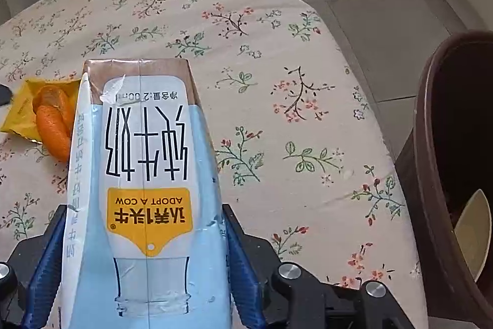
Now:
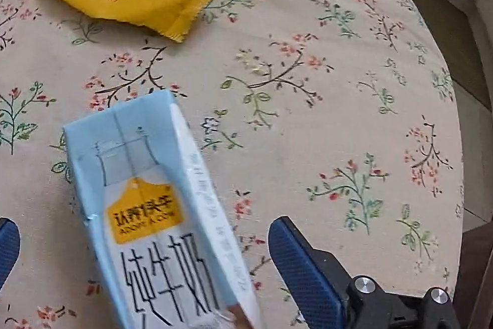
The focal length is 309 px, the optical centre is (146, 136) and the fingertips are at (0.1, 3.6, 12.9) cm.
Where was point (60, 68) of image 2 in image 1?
[35, 179]
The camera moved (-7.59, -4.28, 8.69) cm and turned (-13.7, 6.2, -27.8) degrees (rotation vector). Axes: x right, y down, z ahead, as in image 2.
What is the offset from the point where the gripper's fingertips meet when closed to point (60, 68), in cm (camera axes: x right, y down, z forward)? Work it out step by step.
Match in image 1: (35, 179)
Lens distortion: too large to triangulate
Depth ≈ 18.0 cm
Right of the camera ≈ -5.3 cm
Down from the camera ≈ -4.1 cm
Offset = (right, down, depth) - fingertips = (-5.3, -4.1, 18.0) - (0.1, 3.6, 12.9) = (-5.4, -7.7, 5.1) cm
Between the fingers? no
